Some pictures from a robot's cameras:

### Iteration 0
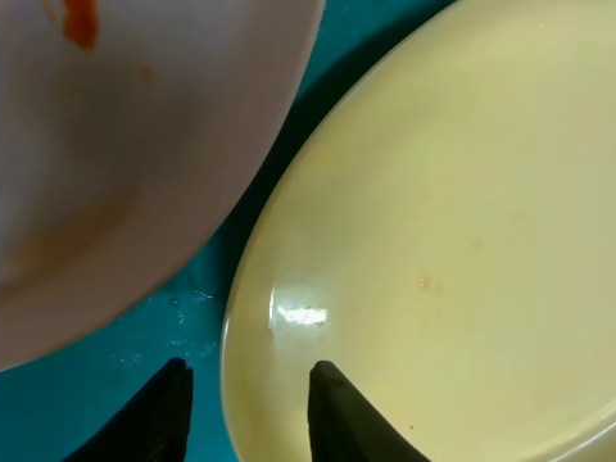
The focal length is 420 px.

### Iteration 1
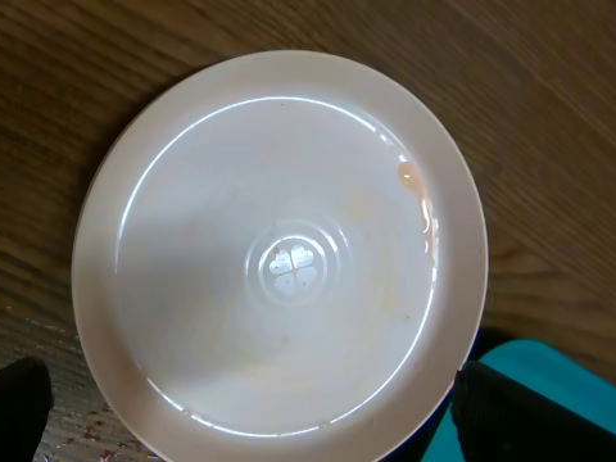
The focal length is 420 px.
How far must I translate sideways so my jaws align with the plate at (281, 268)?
right 1.4 cm
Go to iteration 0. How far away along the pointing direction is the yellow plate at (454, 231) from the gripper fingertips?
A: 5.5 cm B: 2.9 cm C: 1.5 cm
B
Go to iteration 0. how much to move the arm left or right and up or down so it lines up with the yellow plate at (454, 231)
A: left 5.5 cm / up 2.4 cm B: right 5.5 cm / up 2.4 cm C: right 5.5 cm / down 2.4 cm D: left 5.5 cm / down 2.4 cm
B
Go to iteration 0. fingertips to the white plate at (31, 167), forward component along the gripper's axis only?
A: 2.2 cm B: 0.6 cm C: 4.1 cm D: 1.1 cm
A
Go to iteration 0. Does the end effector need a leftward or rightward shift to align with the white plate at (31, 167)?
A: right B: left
B
